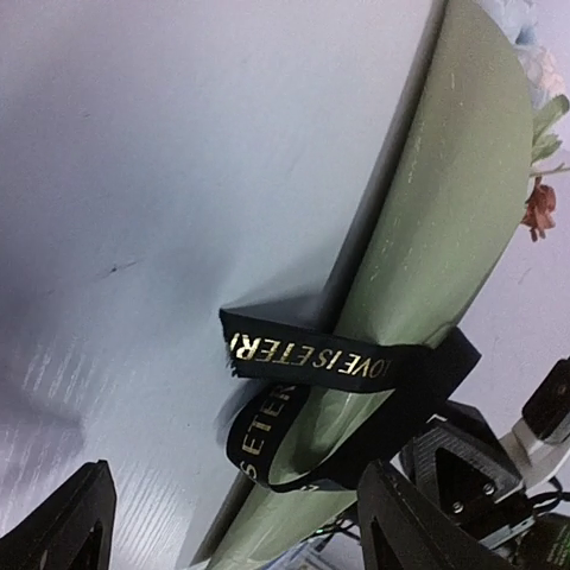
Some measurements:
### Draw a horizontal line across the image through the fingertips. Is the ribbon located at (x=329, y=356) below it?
No

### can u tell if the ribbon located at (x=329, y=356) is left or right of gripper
Right

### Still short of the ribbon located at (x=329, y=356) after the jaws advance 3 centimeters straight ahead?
Yes

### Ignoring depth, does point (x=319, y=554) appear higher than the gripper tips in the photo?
No

